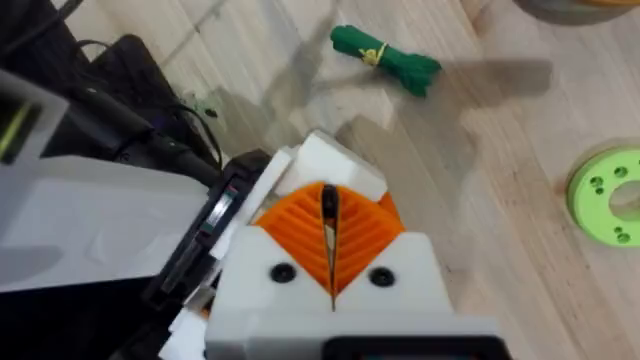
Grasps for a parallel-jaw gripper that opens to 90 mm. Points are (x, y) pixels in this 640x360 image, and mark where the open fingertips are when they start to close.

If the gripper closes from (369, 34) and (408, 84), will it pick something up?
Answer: No

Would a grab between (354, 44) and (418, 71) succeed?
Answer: No

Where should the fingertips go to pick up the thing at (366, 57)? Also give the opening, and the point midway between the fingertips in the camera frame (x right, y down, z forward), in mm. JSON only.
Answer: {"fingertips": [[375, 79], [395, 33]], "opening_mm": 44, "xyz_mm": [56, -109, 338]}

